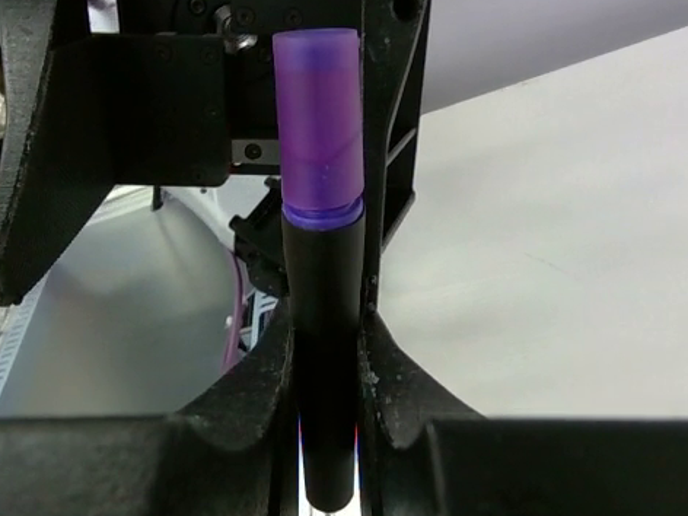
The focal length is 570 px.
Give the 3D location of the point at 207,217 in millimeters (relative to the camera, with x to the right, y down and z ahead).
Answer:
(-113, -33, 470)

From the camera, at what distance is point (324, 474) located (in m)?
0.136

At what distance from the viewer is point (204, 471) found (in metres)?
0.045

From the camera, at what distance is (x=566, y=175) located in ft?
1.856

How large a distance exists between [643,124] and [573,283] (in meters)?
0.202

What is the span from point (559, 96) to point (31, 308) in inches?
28.60

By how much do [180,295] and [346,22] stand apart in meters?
0.553

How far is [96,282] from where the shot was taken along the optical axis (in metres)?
0.749

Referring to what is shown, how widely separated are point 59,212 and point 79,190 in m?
0.015

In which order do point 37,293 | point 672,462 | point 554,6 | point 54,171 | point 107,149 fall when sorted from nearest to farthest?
1. point 672,462
2. point 54,171
3. point 107,149
4. point 554,6
5. point 37,293

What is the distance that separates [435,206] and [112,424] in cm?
58.6

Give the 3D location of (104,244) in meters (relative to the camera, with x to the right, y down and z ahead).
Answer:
(-0.339, -0.020, 0.798)

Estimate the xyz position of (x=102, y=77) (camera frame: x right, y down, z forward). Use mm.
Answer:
(-74, -55, 171)

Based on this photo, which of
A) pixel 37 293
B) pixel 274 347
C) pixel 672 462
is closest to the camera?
pixel 672 462

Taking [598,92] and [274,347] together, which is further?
[598,92]

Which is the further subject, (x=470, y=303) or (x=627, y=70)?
(x=627, y=70)

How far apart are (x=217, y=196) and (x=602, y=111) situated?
41.6 centimetres

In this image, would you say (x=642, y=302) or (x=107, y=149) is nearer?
(x=107, y=149)

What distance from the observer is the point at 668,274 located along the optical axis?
0.464 meters

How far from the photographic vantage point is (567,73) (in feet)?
2.155

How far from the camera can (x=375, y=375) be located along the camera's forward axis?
97mm

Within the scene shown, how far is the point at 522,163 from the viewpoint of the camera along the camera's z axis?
59.6 centimetres

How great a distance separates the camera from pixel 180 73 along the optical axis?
17.3cm
